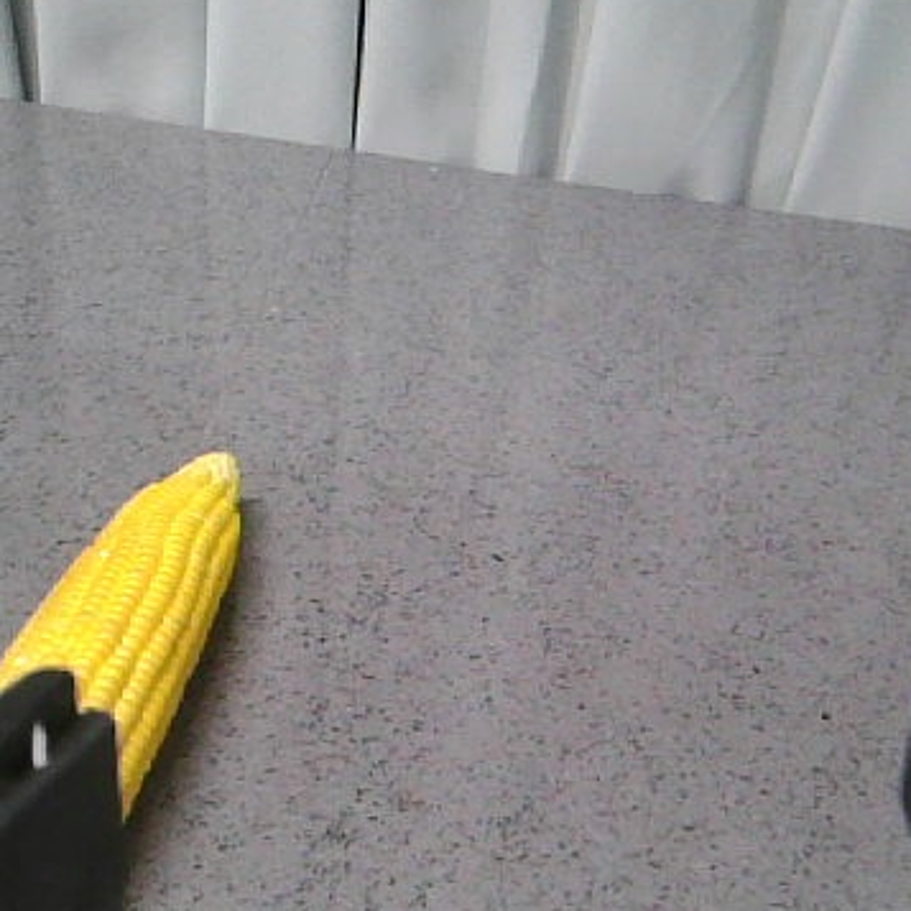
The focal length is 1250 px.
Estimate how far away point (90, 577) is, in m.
0.370
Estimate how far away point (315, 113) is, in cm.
76.4
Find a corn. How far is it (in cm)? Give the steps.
Pixel: (123, 623)
Endpoints: (70, 570), (201, 650)
Size in the image = √((201 - 70)² + (650 - 570)²) = 153 px
Physical size ≈ 4.5 cm
Distance = focal length · physical size / size in the image = 1250 · 4.5 / 153 = 36.8 cm
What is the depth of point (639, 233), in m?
0.723
